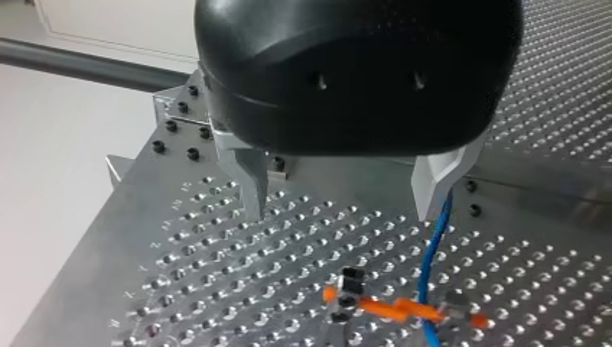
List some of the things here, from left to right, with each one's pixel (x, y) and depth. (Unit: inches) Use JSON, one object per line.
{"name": "black pipe", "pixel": [26, 55], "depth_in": 19.8}
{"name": "black metal bolt", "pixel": [158, 146], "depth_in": 14.5}
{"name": "black metal bolt", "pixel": [171, 125], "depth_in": 15.3}
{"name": "black metal bolt", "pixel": [192, 153], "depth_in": 14.4}
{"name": "black metal bolt", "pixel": [205, 132], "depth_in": 15.3}
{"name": "black metal bolt", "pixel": [279, 164], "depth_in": 14.5}
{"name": "black metal bolt", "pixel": [345, 301], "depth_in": 4.0}

